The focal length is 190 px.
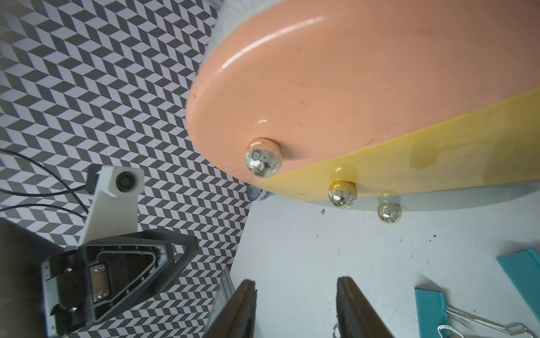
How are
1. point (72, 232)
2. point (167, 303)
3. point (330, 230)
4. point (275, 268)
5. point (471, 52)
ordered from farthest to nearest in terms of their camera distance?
point (167, 303)
point (72, 232)
point (275, 268)
point (330, 230)
point (471, 52)

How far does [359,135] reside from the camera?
0.068 m

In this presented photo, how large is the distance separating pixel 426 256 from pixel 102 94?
682 millimetres

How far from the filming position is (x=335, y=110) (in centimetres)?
6.1

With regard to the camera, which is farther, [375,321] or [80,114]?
[80,114]

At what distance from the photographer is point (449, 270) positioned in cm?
18.4

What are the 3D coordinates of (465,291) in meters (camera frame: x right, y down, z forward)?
(0.168, 0.098, 0.172)

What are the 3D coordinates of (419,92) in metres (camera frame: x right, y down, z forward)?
(0.039, -0.022, 0.053)

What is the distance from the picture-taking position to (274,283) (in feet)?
1.307

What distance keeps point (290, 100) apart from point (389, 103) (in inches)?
1.17

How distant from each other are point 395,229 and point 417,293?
0.211 ft

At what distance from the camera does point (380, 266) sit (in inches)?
9.31

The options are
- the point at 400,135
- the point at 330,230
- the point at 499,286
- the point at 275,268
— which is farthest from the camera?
the point at 275,268

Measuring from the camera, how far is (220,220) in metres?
0.647

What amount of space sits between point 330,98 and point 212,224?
0.654 meters

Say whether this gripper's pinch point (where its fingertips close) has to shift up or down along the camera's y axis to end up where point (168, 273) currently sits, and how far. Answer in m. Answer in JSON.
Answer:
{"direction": "down", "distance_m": 0.039}

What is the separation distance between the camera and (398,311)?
8.26 inches

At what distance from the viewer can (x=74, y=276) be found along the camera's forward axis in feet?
0.543

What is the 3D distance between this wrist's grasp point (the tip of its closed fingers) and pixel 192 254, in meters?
0.140

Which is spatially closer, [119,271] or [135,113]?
[119,271]

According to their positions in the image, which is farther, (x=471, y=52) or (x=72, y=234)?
(x=72, y=234)

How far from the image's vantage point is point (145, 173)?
1.699ft

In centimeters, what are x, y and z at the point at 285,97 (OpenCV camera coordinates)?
(0.1, -2.4, 6.1)

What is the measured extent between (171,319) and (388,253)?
0.734 meters

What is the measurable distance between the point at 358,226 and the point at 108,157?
0.594 metres

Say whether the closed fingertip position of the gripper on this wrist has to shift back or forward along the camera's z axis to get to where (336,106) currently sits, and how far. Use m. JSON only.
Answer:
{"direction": "back", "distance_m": 0.035}

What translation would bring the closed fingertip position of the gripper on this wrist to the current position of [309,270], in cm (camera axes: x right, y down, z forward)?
(4.3, 10.2, 23.4)
